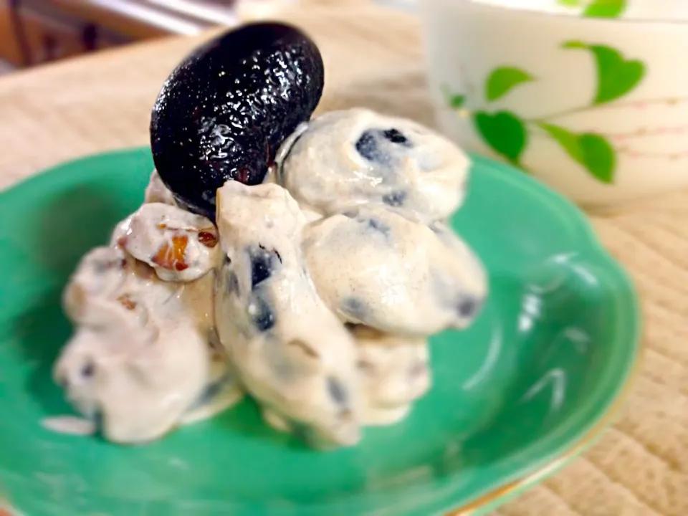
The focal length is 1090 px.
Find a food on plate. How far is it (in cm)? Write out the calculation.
Location: (271, 259)
Opposite edges: (102, 431), (403, 120)
Span in pixels = √((403 - 102)² + (431 - 120)²) = 433 px
Physical span ≈ 6.6 cm
Distance = focal length · physical span / span in pixels = 1090 · 6.6 / 433 = 16.6 cm
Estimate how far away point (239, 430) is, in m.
0.176
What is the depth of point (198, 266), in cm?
16.5
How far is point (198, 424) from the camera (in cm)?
17.5
